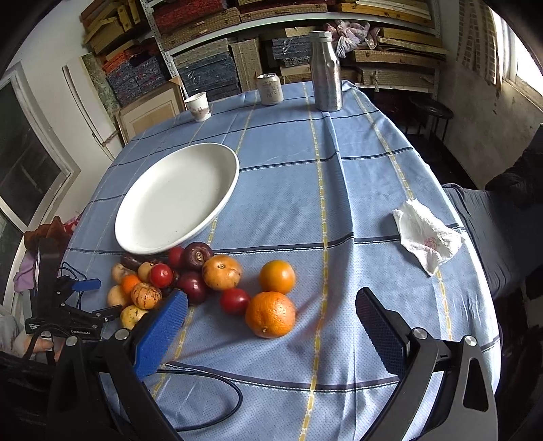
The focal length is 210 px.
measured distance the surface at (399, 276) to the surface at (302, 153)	26.5 centimetres
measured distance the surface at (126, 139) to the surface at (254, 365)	185.1 centimetres
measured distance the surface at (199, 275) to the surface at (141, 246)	14.8 centimetres
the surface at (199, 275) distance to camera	23.0 centimetres
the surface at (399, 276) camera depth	20.2 centimetres
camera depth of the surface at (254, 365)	17.8 centimetres
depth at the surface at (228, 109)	57.9 centimetres
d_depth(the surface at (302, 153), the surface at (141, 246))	6.6 centimetres
